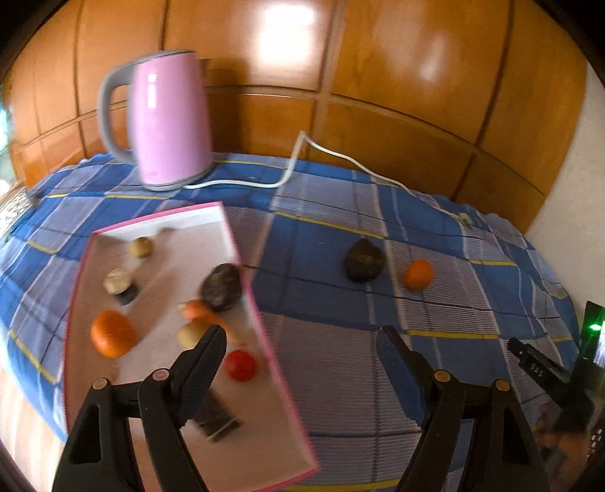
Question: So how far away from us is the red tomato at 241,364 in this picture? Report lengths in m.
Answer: around 0.154 metres

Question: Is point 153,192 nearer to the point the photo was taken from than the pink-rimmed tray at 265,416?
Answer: no

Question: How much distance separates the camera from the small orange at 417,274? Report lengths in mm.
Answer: around 249 millimetres

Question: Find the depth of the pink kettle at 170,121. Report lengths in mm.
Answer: around 263 millimetres

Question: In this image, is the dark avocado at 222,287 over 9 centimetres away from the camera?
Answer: yes

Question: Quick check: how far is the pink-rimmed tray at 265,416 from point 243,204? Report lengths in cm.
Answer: around 27.6 centimetres

